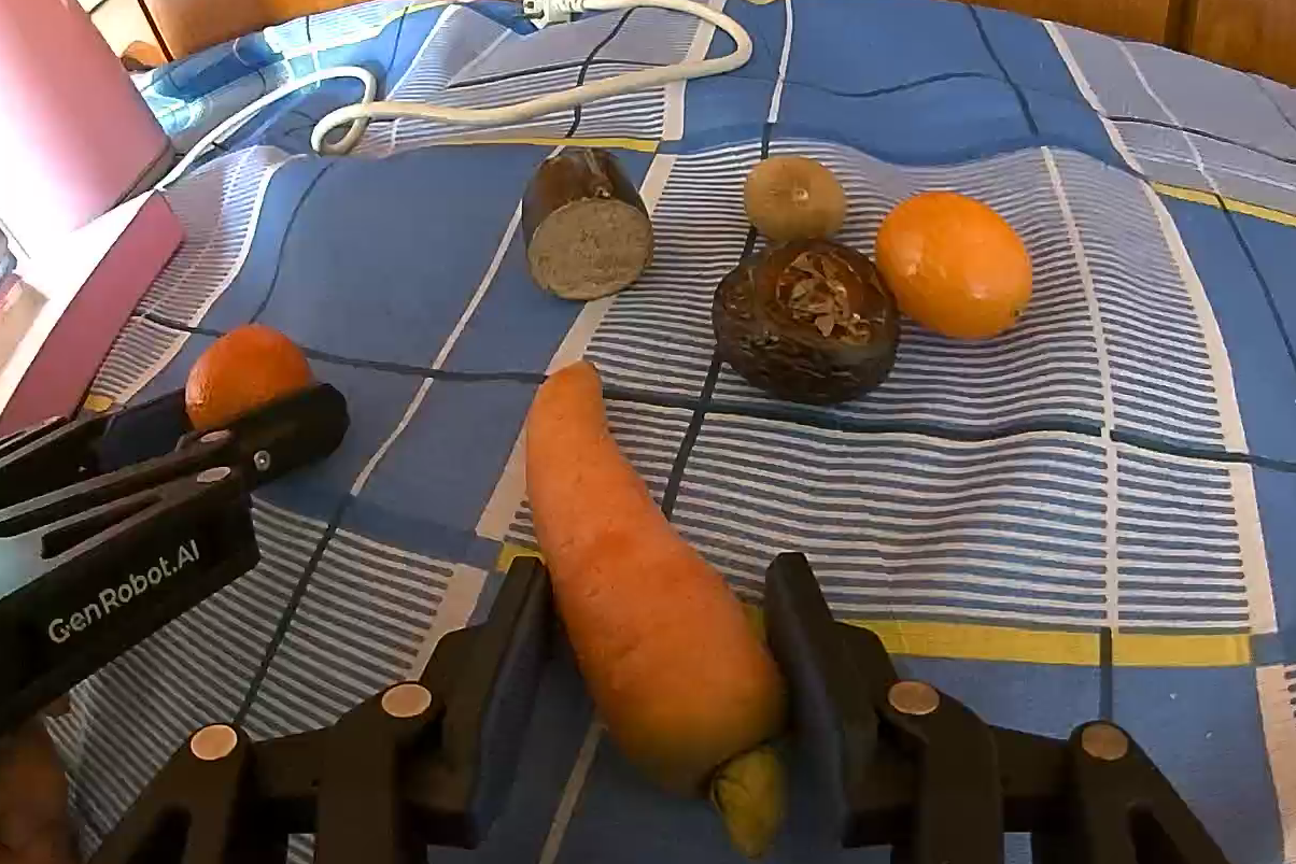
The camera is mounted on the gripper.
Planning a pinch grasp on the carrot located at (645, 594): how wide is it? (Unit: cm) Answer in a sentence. The estimated width of the carrot located at (645, 594) is 2.7 centimeters.
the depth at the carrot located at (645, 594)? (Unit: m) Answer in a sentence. In this image, the depth of the carrot located at (645, 594) is roughly 0.099 meters.
